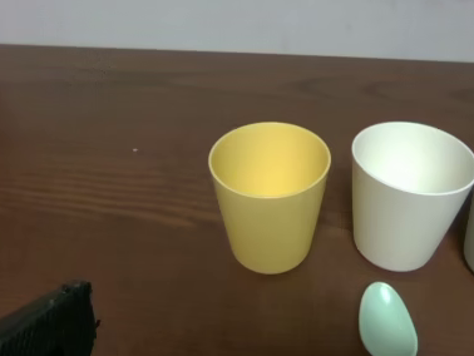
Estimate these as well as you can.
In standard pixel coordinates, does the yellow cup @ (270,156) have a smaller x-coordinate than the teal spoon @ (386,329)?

yes

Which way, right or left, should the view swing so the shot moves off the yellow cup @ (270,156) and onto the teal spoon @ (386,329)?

right

